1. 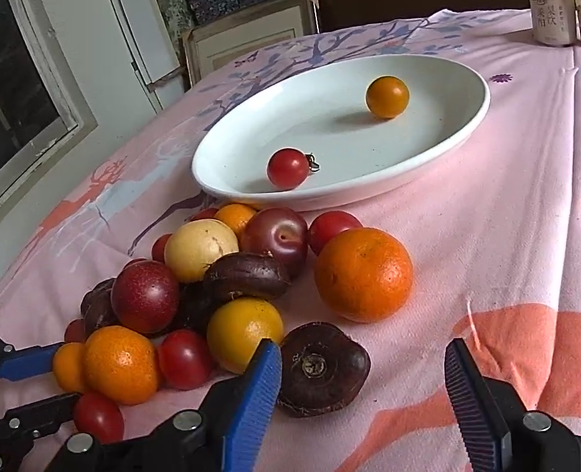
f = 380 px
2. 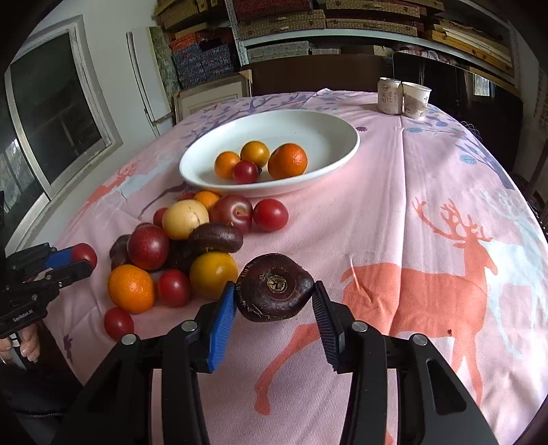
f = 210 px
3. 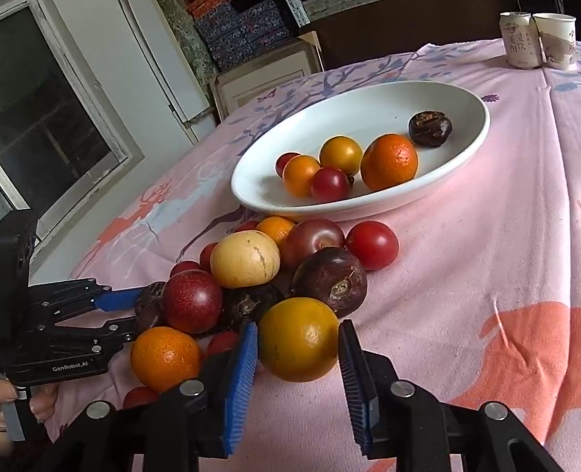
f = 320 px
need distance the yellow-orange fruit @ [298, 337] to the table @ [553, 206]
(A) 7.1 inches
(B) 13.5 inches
(A) 7.1 inches

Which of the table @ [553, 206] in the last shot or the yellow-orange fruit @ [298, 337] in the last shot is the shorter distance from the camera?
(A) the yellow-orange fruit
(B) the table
(A) the yellow-orange fruit

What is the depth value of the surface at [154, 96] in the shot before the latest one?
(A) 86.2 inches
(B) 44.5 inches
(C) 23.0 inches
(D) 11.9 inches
(B) 44.5 inches

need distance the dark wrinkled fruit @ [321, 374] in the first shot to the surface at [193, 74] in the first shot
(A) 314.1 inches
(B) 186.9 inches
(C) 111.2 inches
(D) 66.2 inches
(D) 66.2 inches

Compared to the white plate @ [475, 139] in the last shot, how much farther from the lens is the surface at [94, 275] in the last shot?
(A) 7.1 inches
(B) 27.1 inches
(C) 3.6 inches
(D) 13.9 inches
(A) 7.1 inches

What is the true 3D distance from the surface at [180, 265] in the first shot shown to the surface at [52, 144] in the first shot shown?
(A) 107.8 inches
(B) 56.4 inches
(B) 56.4 inches

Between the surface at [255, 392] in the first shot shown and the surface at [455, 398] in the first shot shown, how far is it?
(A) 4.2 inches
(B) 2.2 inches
(B) 2.2 inches

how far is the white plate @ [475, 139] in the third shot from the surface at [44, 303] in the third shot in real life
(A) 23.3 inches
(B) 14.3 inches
(B) 14.3 inches

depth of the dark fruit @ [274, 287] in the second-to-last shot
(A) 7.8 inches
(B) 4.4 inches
(B) 4.4 inches

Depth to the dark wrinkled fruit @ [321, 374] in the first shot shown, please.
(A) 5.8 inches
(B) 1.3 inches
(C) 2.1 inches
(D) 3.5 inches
(A) 5.8 inches

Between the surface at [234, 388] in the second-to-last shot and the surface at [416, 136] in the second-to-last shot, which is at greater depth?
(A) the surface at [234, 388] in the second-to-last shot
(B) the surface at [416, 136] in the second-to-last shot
(B) the surface at [416, 136] in the second-to-last shot

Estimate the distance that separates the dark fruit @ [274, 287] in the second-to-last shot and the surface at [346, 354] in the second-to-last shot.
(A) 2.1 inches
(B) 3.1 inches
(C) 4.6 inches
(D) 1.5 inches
(A) 2.1 inches

